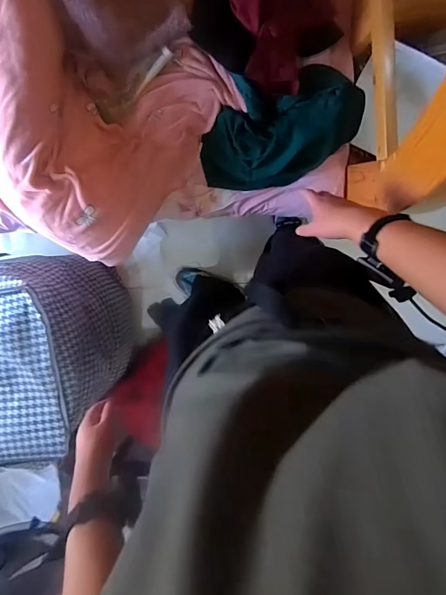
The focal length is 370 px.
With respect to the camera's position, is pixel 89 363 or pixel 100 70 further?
pixel 89 363

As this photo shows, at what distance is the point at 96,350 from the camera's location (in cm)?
121.8

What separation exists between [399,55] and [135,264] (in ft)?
3.74

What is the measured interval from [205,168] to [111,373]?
31.30 inches

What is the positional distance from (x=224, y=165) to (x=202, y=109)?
16.4cm

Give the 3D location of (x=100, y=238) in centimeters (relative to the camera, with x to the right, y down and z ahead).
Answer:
(-33.3, -16.7, 95.7)

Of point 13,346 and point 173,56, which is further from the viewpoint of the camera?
point 13,346

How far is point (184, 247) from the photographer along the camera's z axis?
4.679 ft

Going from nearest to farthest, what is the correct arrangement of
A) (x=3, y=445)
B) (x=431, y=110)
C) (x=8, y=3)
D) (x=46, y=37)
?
(x=431, y=110), (x=8, y=3), (x=46, y=37), (x=3, y=445)

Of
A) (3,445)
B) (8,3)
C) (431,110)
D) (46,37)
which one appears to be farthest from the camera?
(3,445)

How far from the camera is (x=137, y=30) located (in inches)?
31.69

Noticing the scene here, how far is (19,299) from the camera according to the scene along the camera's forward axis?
998 millimetres

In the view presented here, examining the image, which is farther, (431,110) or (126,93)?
(126,93)

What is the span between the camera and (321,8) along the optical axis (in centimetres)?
79.2

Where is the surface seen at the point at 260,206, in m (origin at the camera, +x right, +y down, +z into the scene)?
(0.104, -0.270, 1.039)

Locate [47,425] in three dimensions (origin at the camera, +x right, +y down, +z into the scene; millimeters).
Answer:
(-488, 334, 1063)

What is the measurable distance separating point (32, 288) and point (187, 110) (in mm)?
637

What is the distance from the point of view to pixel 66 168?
842 millimetres

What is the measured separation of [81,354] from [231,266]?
2.102 ft

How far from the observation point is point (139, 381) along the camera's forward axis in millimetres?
1441

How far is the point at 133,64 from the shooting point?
0.85 metres

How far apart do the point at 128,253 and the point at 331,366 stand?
823 millimetres

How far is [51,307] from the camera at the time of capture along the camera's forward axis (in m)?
1.02
